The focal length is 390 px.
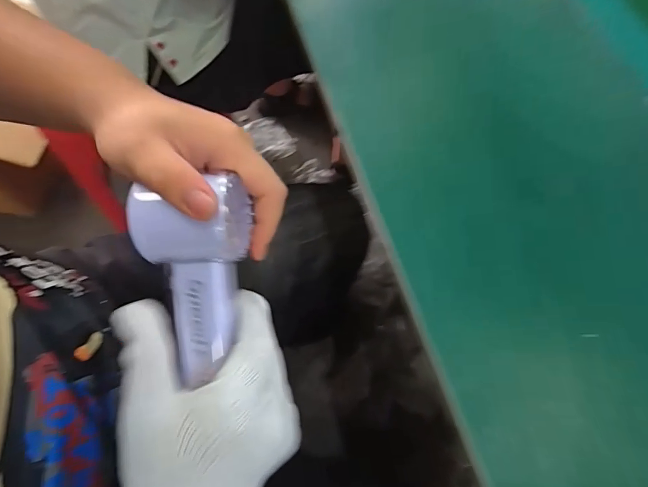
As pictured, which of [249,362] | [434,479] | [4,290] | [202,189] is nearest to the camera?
[202,189]

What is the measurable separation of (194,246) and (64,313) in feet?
0.47

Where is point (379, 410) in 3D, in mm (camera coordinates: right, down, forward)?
(124, 371, 871)

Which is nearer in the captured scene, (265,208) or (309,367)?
(265,208)

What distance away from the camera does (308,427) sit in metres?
0.87

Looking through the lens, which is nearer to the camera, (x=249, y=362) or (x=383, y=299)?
(x=249, y=362)

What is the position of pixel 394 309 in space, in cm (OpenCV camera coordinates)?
(16.7, 15.5, 92.5)

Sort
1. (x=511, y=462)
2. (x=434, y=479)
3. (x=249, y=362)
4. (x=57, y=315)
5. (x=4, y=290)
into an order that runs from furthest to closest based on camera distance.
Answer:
1. (x=434, y=479)
2. (x=511, y=462)
3. (x=57, y=315)
4. (x=4, y=290)
5. (x=249, y=362)

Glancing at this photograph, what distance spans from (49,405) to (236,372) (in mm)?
128

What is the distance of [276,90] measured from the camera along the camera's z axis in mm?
1186

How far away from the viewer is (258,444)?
0.755 feet

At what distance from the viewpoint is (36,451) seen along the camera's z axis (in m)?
0.24

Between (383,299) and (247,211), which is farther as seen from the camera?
(383,299)

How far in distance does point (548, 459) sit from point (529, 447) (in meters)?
0.02

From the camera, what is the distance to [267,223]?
0.835 ft

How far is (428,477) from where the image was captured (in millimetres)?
813

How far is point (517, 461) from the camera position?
0.45m

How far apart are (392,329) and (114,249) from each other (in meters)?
0.65

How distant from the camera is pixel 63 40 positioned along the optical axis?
264 mm

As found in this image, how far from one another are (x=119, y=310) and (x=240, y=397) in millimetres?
87

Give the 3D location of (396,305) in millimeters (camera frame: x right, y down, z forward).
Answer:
(171, 145, 928)

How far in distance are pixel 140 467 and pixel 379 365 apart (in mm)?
726

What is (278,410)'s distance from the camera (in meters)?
0.24
